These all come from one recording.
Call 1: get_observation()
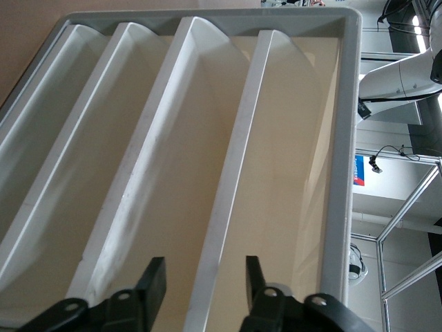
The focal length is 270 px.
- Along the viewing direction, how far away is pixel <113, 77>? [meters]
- 0.230 metres
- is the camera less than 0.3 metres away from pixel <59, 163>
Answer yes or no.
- yes
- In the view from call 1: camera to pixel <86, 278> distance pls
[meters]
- 0.154 metres
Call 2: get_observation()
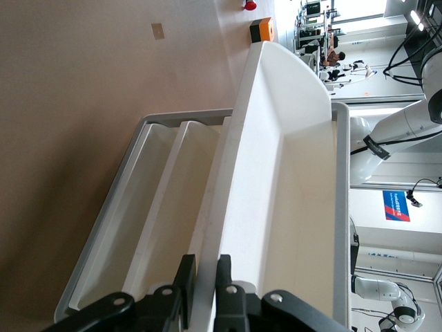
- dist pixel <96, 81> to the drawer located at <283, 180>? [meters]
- 0.262 metres
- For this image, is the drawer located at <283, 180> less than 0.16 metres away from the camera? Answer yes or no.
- no
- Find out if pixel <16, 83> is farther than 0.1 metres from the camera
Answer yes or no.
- yes
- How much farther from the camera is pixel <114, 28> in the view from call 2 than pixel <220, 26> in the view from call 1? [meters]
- 0.117 metres
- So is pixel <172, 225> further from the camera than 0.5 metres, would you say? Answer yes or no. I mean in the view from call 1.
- no
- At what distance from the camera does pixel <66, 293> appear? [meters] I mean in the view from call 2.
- 0.287 metres
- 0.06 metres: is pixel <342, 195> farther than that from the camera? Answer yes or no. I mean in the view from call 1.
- yes
